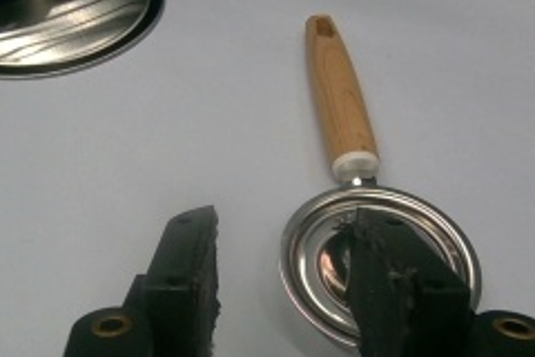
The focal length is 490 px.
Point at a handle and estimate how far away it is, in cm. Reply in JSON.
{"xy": [339, 101], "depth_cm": 22.2}
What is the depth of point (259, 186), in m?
0.22
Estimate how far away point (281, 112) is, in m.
0.24
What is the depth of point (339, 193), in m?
0.20
